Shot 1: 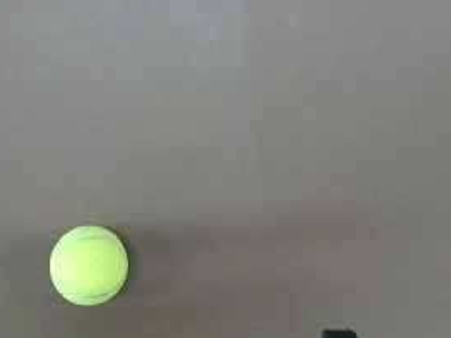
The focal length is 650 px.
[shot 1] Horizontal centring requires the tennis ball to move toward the right.
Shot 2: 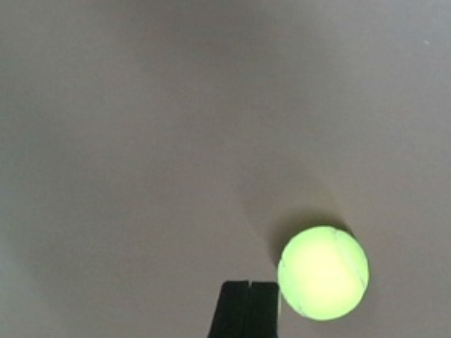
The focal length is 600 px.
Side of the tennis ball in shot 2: right.
